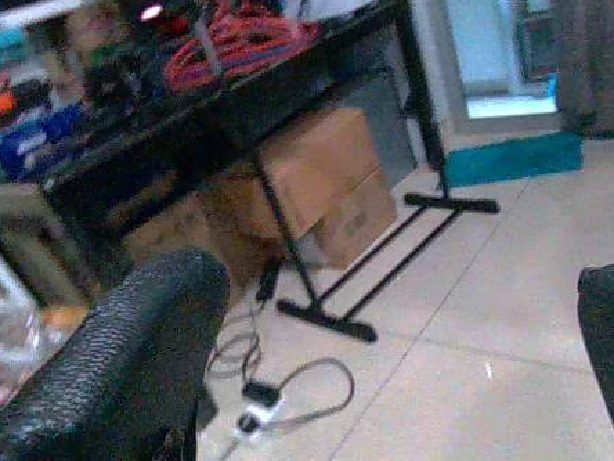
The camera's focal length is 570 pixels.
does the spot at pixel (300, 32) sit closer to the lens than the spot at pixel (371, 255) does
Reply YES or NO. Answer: YES
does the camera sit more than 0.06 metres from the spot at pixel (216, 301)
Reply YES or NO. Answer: YES
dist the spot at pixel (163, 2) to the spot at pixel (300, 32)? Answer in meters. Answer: 0.41
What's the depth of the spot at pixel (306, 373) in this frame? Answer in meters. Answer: 1.37
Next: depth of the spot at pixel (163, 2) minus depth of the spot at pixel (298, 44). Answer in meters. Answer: 0.19
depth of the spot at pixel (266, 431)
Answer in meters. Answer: 1.24
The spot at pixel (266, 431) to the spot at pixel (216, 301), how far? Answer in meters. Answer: 1.22
